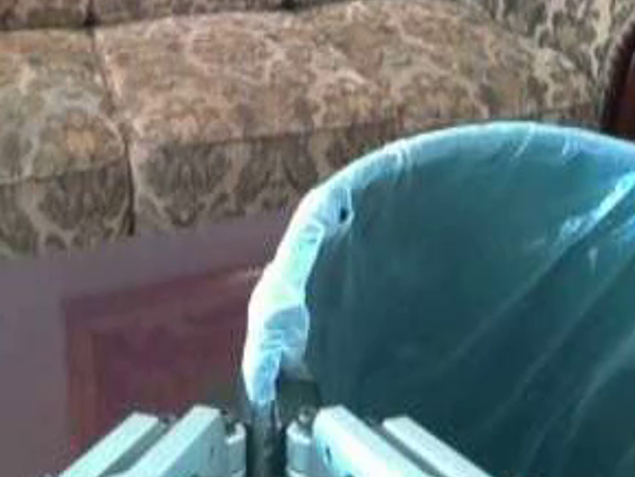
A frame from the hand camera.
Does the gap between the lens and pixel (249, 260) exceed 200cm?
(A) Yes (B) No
B
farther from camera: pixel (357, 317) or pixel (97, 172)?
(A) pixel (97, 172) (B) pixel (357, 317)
A
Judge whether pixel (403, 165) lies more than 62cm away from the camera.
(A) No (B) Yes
A
